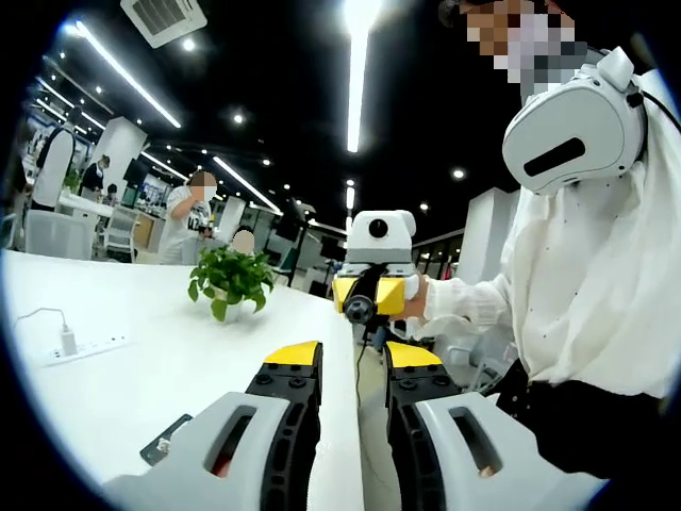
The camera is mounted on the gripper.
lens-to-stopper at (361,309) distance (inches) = 5
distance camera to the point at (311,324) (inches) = 44
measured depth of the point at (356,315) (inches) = 5
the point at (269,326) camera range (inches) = 34
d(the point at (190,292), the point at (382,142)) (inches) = 118
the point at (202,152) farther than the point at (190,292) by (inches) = 135
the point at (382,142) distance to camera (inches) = 115
